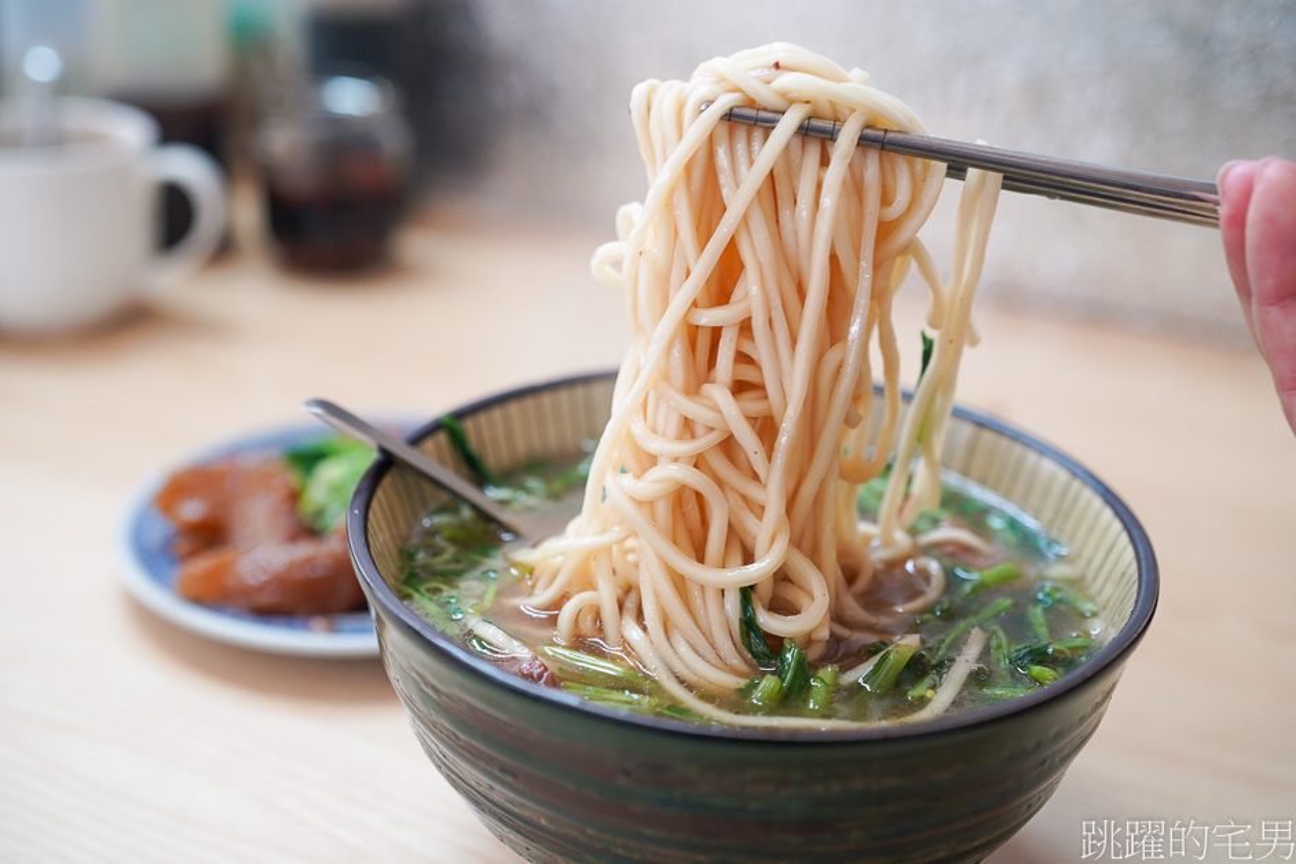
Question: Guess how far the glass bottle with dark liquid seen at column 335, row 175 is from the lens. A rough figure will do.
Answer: About 28 in

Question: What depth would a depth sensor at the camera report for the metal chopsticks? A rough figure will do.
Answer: About 14 in

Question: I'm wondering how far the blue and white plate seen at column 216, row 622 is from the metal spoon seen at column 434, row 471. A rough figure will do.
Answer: About 4 in

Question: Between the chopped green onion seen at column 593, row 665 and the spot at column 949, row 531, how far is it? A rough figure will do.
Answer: About 4 in

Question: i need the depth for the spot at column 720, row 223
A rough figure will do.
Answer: About 15 in

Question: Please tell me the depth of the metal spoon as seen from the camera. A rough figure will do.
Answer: About 16 in

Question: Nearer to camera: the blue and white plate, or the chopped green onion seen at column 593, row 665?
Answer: The chopped green onion

